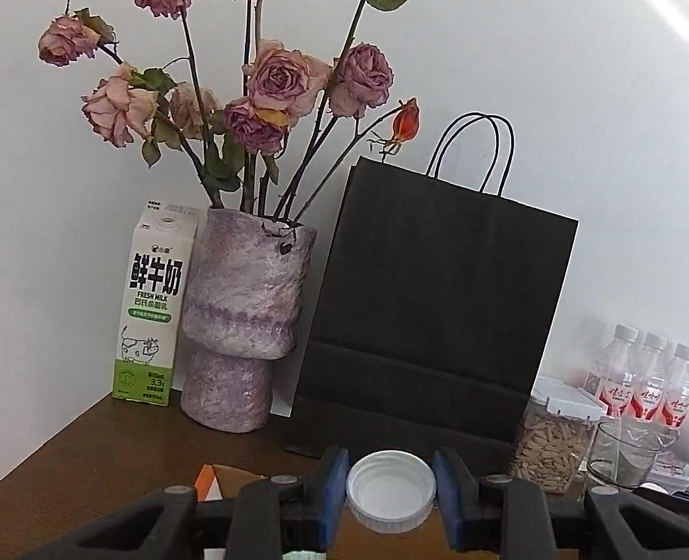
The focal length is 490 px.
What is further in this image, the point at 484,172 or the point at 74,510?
the point at 484,172

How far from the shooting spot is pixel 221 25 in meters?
0.589

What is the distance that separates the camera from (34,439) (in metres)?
0.644

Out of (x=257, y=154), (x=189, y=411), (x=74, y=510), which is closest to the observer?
(x=74, y=510)

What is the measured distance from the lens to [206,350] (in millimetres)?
519

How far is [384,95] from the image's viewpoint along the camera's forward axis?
438 mm

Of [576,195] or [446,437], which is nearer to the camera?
[446,437]

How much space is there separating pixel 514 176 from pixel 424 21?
241 mm

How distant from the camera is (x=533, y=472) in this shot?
0.524m

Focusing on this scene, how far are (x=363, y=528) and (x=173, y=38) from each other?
0.634m

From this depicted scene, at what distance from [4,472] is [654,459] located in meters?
1.018

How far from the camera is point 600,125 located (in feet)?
1.930

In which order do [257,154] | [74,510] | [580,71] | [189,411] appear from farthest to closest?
[580,71]
[189,411]
[257,154]
[74,510]

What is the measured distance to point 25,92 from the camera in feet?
1.970

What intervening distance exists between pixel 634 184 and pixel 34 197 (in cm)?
86.4

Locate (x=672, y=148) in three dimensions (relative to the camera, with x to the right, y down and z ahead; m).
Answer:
(0.475, -0.211, 0.587)

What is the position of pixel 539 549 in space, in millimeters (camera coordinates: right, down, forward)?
(31, 43, 65)

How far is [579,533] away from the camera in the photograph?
0.082 meters

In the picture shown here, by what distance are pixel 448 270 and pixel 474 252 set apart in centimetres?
3.4

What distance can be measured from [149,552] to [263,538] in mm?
20

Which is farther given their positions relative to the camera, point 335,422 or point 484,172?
point 484,172

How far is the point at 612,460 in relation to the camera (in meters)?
0.507

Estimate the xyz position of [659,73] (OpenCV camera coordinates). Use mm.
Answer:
(459, -330, 577)
